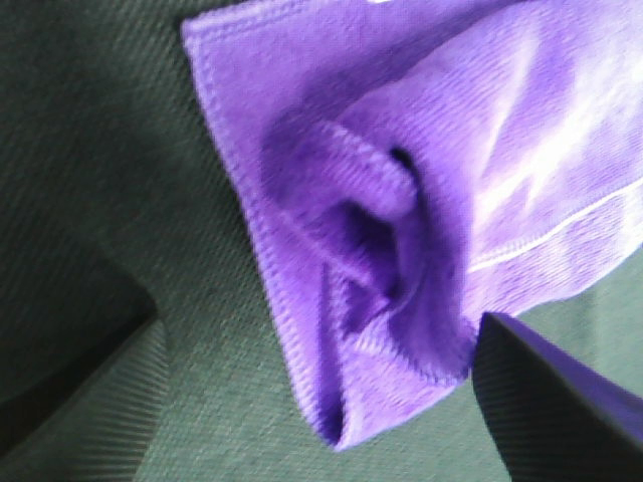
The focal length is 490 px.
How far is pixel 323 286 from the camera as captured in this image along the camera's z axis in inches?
5.46

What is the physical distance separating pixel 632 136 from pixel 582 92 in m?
0.045

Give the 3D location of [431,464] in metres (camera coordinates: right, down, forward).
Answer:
(0.042, 0.093, 0.190)

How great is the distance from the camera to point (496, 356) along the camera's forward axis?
0.108 meters

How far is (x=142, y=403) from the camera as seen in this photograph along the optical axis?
0.106 meters

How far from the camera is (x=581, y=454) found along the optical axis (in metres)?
0.078

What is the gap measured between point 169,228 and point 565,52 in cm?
13.2

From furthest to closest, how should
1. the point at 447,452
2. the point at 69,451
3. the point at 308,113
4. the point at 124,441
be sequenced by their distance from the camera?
the point at 447,452
the point at 308,113
the point at 124,441
the point at 69,451

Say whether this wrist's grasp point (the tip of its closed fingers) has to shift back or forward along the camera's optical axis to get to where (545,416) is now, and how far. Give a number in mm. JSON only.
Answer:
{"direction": "back", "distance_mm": 31}

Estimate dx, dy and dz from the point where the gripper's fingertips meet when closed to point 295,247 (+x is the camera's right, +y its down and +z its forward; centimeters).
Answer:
(-0.6, -2.4, 1.0)

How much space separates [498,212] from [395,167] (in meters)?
0.071

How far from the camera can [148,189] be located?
4.19 inches

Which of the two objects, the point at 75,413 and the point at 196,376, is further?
the point at 196,376

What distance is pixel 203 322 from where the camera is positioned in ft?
0.398

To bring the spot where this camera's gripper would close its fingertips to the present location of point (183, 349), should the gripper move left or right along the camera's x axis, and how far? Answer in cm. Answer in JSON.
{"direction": "left", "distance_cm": 3.3}

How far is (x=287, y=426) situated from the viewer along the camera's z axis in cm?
14.5

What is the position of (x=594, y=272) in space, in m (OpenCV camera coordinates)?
(0.111, 0.022, 0.203)

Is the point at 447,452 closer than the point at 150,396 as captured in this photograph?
No

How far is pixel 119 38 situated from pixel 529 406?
105 millimetres

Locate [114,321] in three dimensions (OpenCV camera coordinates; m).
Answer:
(-0.045, 0.023, 0.109)

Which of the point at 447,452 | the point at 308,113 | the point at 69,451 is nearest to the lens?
the point at 69,451

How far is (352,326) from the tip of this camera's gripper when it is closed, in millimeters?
24

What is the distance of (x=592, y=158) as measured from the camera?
18.8 centimetres

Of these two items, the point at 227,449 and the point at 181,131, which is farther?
the point at 227,449

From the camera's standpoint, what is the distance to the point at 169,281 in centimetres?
11.4

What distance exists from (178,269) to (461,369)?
7.5cm

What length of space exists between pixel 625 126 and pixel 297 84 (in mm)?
142
